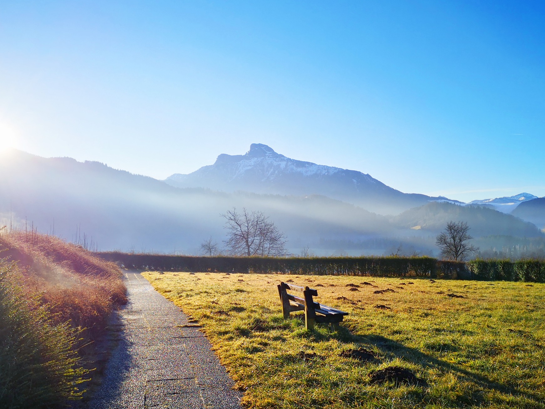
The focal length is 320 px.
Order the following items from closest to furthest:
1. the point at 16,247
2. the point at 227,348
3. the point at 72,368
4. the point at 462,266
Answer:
1. the point at 72,368
2. the point at 227,348
3. the point at 16,247
4. the point at 462,266

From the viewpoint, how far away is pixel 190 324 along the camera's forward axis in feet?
27.2

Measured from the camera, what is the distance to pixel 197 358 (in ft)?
18.9

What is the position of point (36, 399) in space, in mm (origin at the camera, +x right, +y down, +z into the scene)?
(-2385, 1983, 3188)

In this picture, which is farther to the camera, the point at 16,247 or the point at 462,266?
the point at 462,266

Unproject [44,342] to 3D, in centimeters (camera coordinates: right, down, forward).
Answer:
(-269, 163, 374)

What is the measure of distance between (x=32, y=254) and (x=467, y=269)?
32.4 meters

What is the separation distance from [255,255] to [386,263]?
13053mm

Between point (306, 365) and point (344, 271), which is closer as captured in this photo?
point (306, 365)

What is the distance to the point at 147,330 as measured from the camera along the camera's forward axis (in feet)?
25.4

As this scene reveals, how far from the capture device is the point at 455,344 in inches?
252

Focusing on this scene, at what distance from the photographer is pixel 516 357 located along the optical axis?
5650 millimetres

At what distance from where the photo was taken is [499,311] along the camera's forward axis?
997cm

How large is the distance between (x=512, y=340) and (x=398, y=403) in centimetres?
437

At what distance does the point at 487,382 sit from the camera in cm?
459

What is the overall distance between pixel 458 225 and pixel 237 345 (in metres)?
58.4

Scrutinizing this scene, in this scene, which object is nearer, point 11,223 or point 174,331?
point 174,331

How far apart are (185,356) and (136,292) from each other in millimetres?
10170

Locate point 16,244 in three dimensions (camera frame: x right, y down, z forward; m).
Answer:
(-9.20, 1.48, 11.48)

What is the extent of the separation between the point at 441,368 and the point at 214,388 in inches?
141

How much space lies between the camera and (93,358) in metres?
5.76

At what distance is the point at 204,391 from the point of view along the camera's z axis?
4.44 meters

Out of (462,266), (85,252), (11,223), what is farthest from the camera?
(462,266)
